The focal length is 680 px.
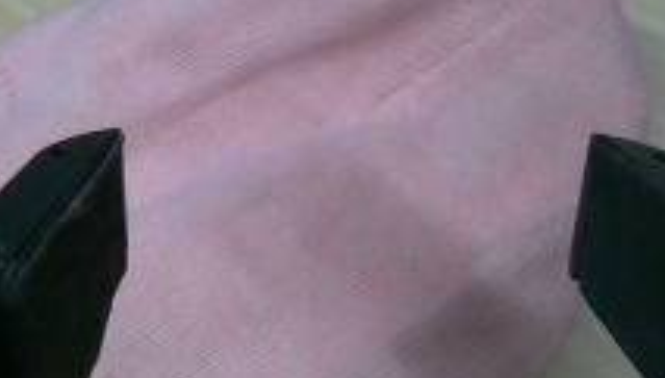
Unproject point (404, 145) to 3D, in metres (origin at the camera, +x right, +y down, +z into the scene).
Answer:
(0.018, -0.011, 0.174)

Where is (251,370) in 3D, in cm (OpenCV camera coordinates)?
(-2.0, 4.3, 16.5)

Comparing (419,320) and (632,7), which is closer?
(419,320)

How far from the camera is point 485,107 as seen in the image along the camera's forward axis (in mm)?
173

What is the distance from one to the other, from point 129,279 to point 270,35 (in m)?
0.07

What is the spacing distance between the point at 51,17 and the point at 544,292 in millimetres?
168

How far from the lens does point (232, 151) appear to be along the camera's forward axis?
0.19 m

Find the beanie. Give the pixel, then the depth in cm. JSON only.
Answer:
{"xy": [326, 157], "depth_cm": 17.6}

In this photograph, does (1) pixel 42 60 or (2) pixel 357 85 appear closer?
(2) pixel 357 85

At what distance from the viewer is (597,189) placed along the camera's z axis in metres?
0.10

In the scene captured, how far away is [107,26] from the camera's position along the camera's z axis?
0.635 ft

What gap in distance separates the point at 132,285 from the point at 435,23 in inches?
4.09

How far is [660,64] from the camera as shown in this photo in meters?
0.20

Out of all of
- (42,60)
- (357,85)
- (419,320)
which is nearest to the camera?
(419,320)

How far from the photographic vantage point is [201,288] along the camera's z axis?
0.17 meters

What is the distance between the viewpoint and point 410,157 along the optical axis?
172 millimetres

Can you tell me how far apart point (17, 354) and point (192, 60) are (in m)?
0.13

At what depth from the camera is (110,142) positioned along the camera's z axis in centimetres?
9.1
